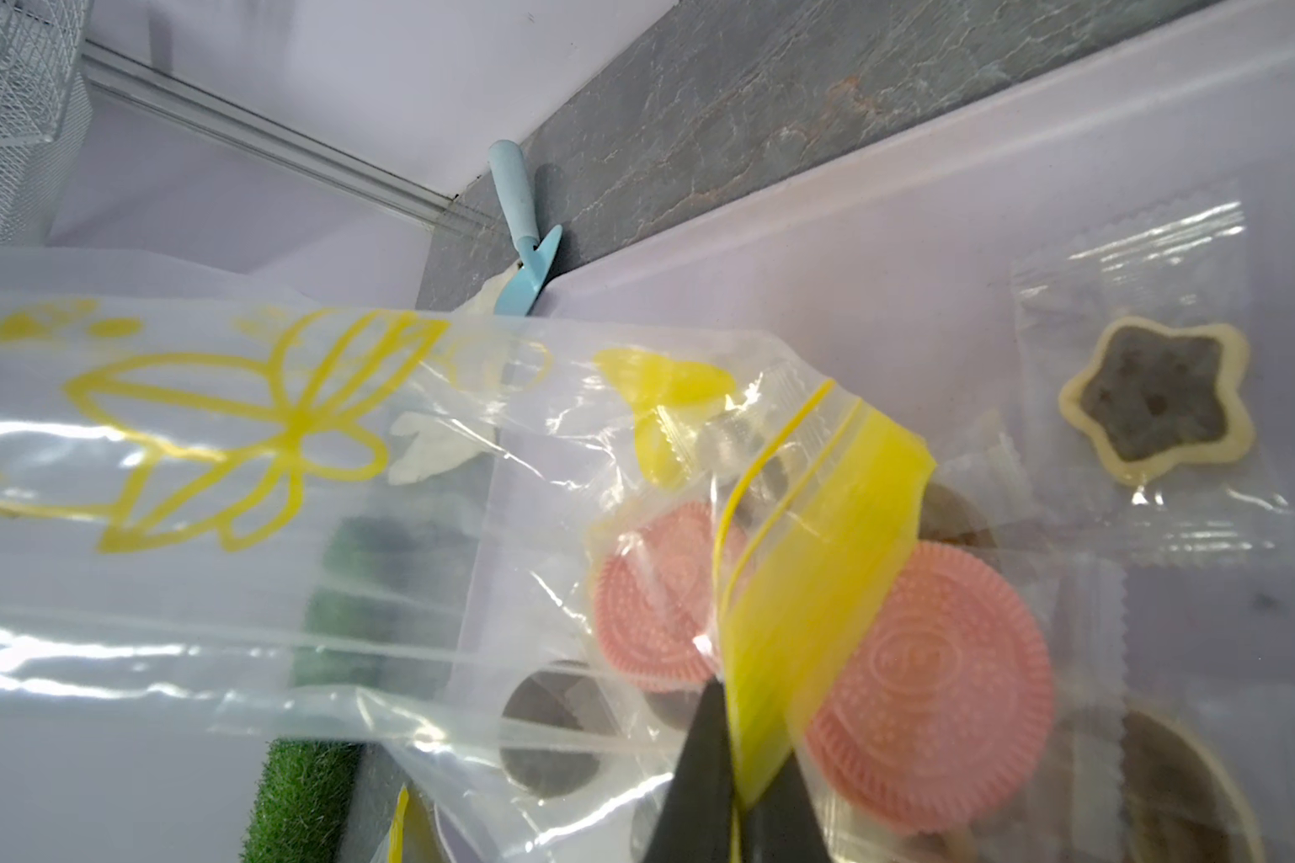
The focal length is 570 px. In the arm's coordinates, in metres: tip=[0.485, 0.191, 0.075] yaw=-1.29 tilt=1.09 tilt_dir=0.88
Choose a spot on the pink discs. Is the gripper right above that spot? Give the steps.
Pink discs: at (933, 683)
Going straight down, the gripper lands at: (911, 695)
Offset right in the image: about 0.024 m
Offset up in the image: about 0.006 m
Image right, in the arm's axes = (cos(yaw), sin(yaw)) = (cos(-1.29), sin(-1.29)) = (0.277, -0.961)
Image up, in the arm's axes = (-sin(yaw), cos(yaw)) = (0.961, 0.277)
Move = offset right * image right + offset up * image up = 0.024 * (0.277, -0.961) + 0.006 * (0.961, 0.277) = (0.012, -0.021) m
New position = tip + move = (0.485, 0.191) + (0.012, -0.021) = (0.497, 0.170) m
Distance to move = sqrt(0.012^2 + (-0.021)^2) = 0.024 m
Lined up (within 0.02 m)? 0.024 >= 0.02, so no
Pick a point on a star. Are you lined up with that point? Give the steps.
Star: at (1155, 405)
Going straight down, the gripper lands at: (911, 695)
Offset right in the image: about 0.058 m
Offset up in the image: about 0.051 m
Image right, in the arm's axes = (cos(yaw), sin(yaw)) = (cos(-1.29), sin(-1.29)) = (0.277, -0.961)
Image up, in the arm's axes = (-sin(yaw), cos(yaw)) = (0.961, 0.277)
Move = offset right * image right + offset up * image up = 0.058 * (0.277, -0.961) + 0.051 * (0.961, 0.277) = (0.065, -0.042) m
New position = tip + move = (0.485, 0.191) + (0.065, -0.042) = (0.550, 0.149) m
Distance to move = sqrt(0.065^2 + (-0.042)^2) = 0.077 m
Lined up (within 0.02 m)? 0.077 >= 0.02, so no
